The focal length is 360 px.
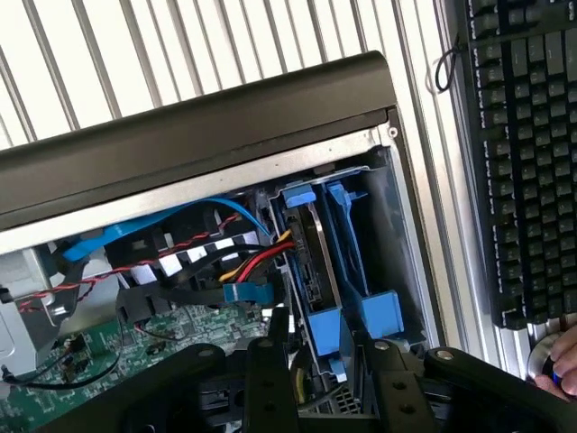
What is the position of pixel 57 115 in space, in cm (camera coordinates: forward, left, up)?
(32.7, 21.5, 9.7)

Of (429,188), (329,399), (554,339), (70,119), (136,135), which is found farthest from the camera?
(554,339)

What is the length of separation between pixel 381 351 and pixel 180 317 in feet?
0.916

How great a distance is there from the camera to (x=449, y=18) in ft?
1.137

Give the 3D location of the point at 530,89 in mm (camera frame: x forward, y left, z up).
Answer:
(331, -228, 123)

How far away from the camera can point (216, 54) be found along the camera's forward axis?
0.335 m

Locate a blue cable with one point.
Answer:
[166, 216]

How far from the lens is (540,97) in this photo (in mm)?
330

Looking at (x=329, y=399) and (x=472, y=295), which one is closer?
(x=329, y=399)

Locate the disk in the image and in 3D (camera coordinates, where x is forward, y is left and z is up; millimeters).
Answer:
[311, 262], at (209, -14, -24)

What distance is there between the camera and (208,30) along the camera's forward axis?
33.1 cm

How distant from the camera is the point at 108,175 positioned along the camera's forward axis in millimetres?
172

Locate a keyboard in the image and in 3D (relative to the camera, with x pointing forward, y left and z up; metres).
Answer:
(524, 162), at (0.343, -0.231, 0.056)

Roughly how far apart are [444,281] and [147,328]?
31.3 centimetres

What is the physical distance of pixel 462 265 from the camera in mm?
387

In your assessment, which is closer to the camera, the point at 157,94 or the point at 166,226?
the point at 166,226

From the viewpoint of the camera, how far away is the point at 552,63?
328mm

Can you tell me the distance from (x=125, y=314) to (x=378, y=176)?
209 millimetres

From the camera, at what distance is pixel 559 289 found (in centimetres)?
36.7

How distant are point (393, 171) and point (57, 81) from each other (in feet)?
1.040
